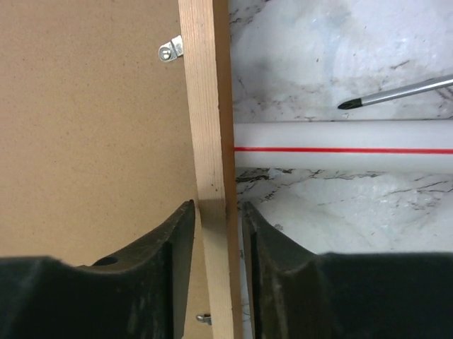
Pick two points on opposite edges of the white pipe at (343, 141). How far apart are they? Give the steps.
True size: about 2.4 cm
Edges: (343, 121), (343, 169)
Size in pixels = 169 - 121 = 48 px
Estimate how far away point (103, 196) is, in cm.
20.2
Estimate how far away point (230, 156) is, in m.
0.147
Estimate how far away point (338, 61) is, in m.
0.145
